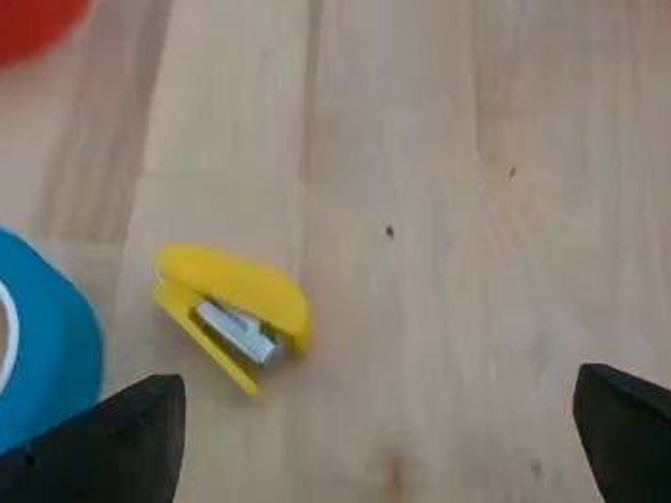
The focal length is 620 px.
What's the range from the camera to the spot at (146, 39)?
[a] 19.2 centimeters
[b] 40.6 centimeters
a
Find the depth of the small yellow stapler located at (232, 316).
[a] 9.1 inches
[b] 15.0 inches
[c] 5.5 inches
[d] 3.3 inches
c
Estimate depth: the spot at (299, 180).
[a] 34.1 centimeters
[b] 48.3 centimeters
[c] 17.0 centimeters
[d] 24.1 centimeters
c
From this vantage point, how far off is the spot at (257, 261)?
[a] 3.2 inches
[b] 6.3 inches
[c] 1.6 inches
b
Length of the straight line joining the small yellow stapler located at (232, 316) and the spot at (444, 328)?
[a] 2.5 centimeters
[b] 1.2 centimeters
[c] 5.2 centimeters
c
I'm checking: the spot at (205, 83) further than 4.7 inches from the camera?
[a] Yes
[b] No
a
